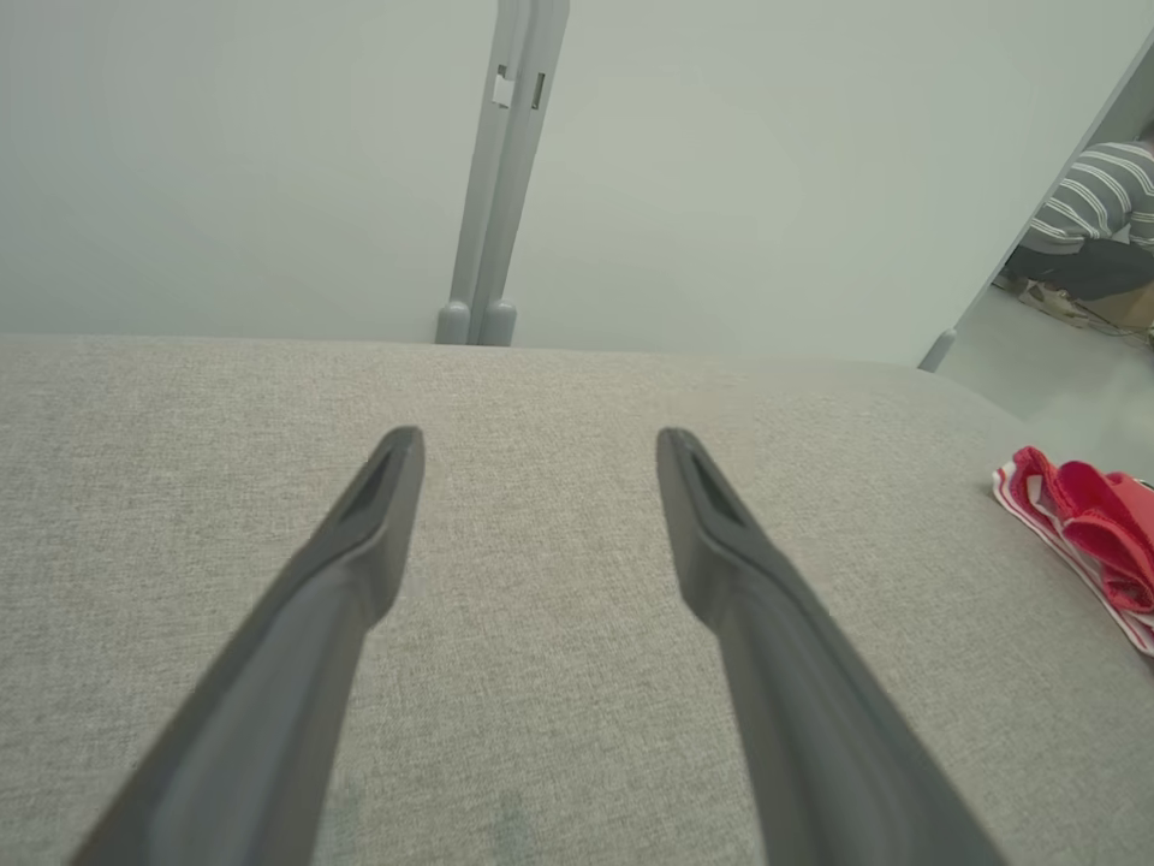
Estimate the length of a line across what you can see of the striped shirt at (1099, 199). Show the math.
Real span ≈ 32.5 cm
Edges: (1099, 239), (1100, 145)
Span in pixels = √((1100 − 1099)² + (239 − 145)²) = 94 px
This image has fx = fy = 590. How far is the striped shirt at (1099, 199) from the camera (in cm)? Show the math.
Depth = focal length × real span ÷ span in pixels = 590 × 32.5 ÷ 94 = 204.0 cm
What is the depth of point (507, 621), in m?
0.213
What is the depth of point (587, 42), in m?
0.531
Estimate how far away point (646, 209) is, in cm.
66.9
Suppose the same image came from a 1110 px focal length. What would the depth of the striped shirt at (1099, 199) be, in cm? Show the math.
Depth = focal length × real span ÷ span in pixels = 1110 × 32.5 ÷ 94 = 383.8 cm
